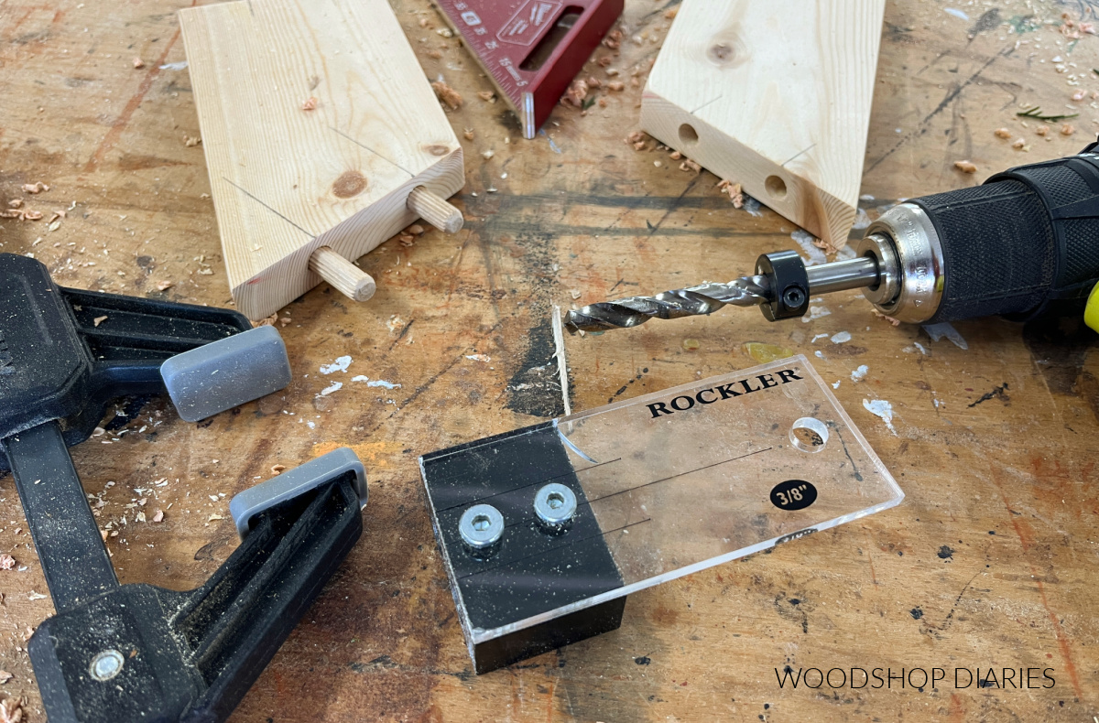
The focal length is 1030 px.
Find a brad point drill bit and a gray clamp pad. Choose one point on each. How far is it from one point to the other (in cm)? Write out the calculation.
Brad point drill bit: pixel (669, 305), depth ≈ 35.1 cm
Gray clamp pad: pixel (296, 486), depth ≈ 29.7 cm
Difference in the image plane ≈ 12.7 cm
Depth difference = 35.1 − 29.7 = 5.4 cm
Distance = √(difference in the image plane² + depth difference²) = √(12.7² + 5.4²) = 13.8 cm
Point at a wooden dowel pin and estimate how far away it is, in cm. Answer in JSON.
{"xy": [342, 274], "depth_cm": 36.5}
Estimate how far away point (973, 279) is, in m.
0.346
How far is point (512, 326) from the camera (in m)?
0.372
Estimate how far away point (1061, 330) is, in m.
0.375
